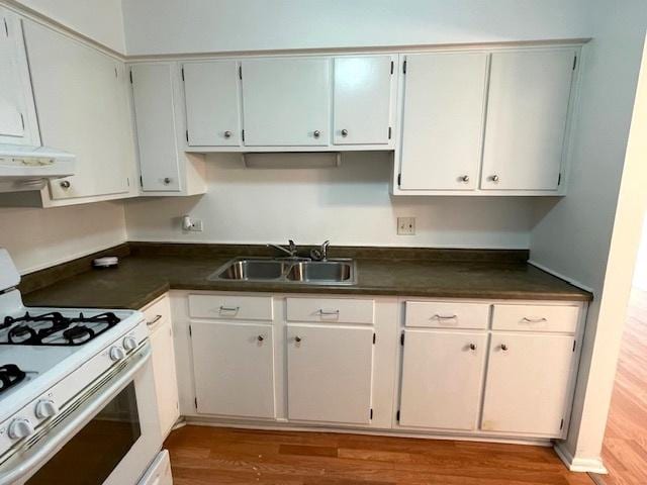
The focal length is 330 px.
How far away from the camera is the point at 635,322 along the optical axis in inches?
132

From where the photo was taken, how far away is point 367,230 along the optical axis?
223cm

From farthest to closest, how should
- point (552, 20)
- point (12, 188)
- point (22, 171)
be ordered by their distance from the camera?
1. point (552, 20)
2. point (12, 188)
3. point (22, 171)

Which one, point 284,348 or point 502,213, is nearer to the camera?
point 284,348

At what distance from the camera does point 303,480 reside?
167cm

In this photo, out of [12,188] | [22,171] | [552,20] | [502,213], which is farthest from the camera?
[502,213]

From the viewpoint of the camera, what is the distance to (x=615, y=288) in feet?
5.00

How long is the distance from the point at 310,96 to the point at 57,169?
47.8 inches

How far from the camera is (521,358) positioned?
1699 mm

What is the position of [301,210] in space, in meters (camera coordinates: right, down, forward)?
(-0.15, -0.21, 2.24)

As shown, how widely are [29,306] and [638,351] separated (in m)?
4.22

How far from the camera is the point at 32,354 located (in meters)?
1.06

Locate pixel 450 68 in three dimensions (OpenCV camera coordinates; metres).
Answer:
(0.66, -0.91, 1.74)

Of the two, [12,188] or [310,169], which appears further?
[310,169]

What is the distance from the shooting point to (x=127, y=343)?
4.03ft

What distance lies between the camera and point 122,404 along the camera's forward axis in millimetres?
1227

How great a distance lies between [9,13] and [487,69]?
6.86 feet

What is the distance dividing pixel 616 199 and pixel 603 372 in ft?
2.74

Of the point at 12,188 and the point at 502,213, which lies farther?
the point at 502,213

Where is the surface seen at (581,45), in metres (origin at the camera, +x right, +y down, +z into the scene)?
(1.29, -0.98, 1.67)

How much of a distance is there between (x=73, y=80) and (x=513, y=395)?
8.71 ft

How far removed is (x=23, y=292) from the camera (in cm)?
161

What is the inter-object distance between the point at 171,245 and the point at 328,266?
3.65 ft
